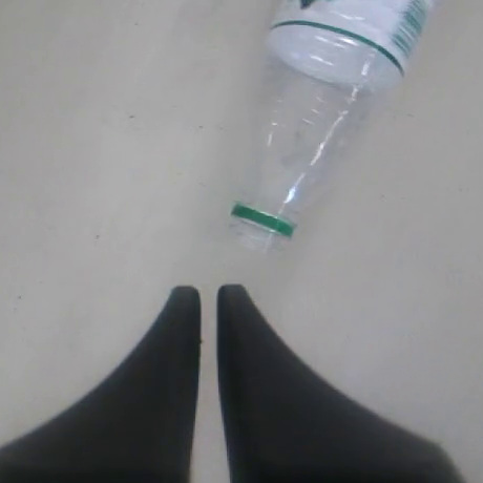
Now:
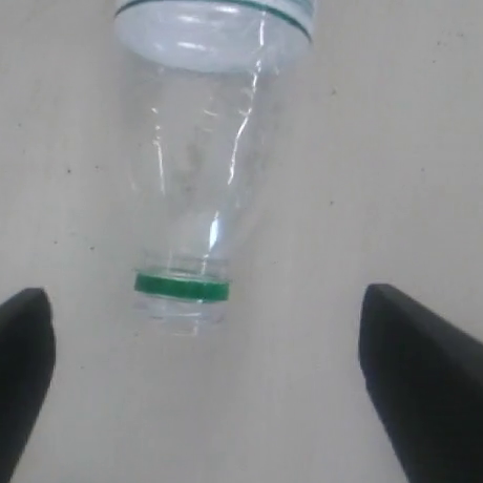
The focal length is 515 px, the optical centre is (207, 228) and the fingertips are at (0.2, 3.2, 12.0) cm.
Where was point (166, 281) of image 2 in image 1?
[254, 211]
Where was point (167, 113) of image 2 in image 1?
[286, 103]
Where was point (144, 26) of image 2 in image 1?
[289, 39]
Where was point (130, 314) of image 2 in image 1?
[223, 229]
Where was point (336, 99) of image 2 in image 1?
[411, 120]
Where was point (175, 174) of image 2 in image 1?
[280, 147]
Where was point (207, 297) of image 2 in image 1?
[277, 230]
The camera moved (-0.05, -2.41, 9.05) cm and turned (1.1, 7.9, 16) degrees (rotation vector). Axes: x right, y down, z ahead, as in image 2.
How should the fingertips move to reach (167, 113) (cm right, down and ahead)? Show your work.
Same point in image 1: (286, 103)
Lens distortion: small, but the point shifts too little to triangulate reliably
Depth: about 20.6 cm
Right of the camera = (x - centre x) * depth / focal length = (167 - 207) * 20.6 / 515 = -1.6 cm
Down from the camera = (y - centre y) * depth / focal length = (113 - 228) * 20.6 / 515 = -4.6 cm
From the fingertips = (right, down, depth) - fingertips = (-1.6, -4.6, 20.6) - (0.2, 3.2, 12.0) = (-1.8, -7.8, 8.6) cm
Between the fingers? no
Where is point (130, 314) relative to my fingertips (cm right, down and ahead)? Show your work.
Same point in image 1: (223, 229)
Lens distortion: small
Corrected for the turn = (223, 229) rotated by (-1.1, -7.9, -16) degrees = (154, 244)
Parallax in y = 244 - 314 = -70 px
Pixels from centre = 244 - 228 = 16 px
Depth = (focal length * move down - pixels from centre * move ahead) / parallax = (515 * (-2.41) - 16 * 9.05) / (-70) = (-1241.15 - 144.8) / (-70) = -1385.95 / (-70) = 19.8 cm
Right of the camera = (x - centre x) * depth / focal length = (130 - 207) * 19.8 / 515 = -3.0 cm
Down from the camera = (y - centre y) * depth / focal length = (314 - 228) * 19.8 / 515 = 3.3 cm
From the fingertips = (right, down, depth) - fingertips = (-3.0, 3.3, 19.8) - (0.2, 3.2, 12.0) = (-3.2, 0.1, 7.8) cm
Between the fingers? no
